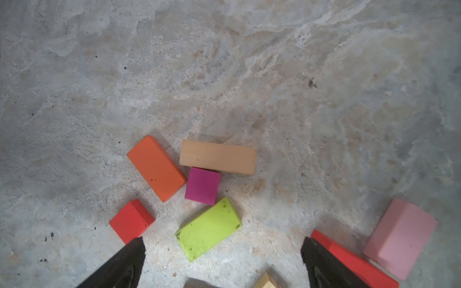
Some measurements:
**Would the square block at (x=132, y=221) have to shift left in the image to move horizontally toward the small tan block at (x=205, y=155)?
[A] yes [B] no**
B

**Switching this landscape shot to portrait by rotating it 90 degrees to the left, is the magenta cube at (x=204, y=179) above or below the square block at (x=132, y=221)?
[A] below [B] above**
B

**Ranking the objects by how close they appear to the image's bottom edge, closest first, does the small tan block at (x=205, y=155) rank above the small ridged block at (x=212, y=227)?
[A] no [B] yes**
A

